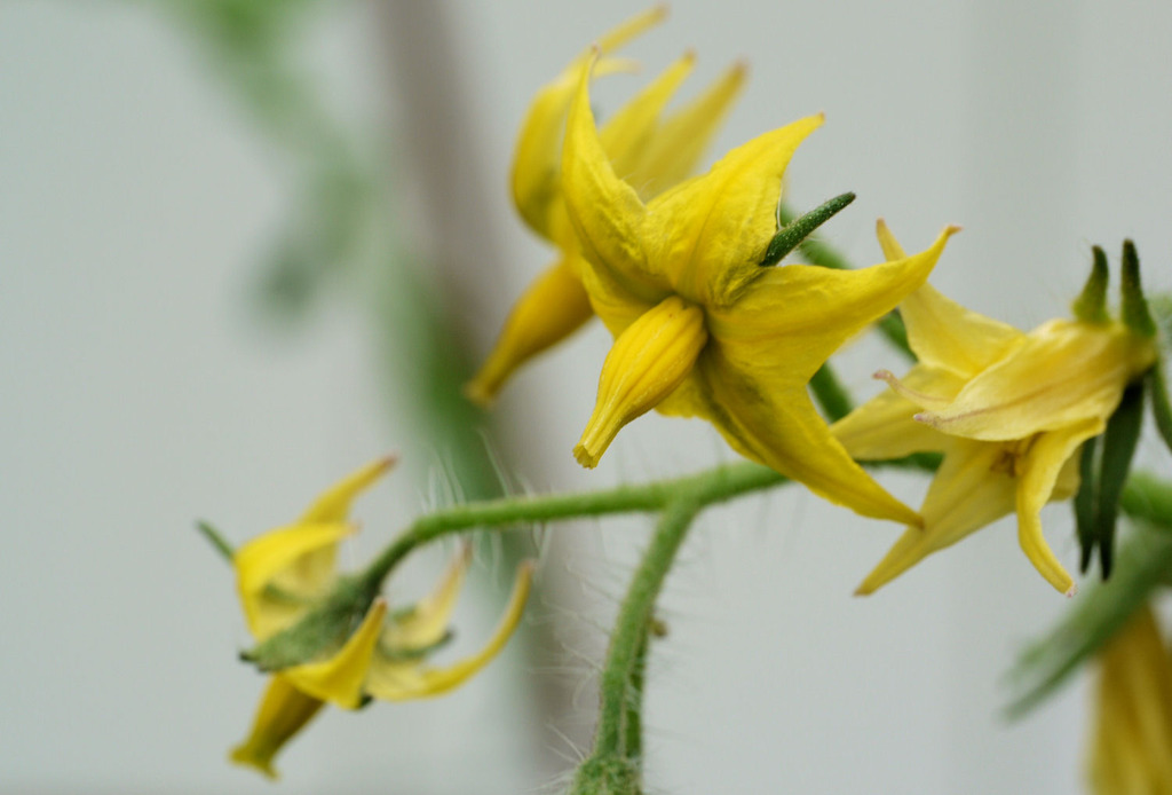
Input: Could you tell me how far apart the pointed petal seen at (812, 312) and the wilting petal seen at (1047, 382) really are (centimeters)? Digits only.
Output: 1.1
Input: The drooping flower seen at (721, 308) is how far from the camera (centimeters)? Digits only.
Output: 6.8
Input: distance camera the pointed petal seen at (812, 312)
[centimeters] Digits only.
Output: 6.4
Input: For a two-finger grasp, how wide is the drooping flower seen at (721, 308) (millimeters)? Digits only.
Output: 20
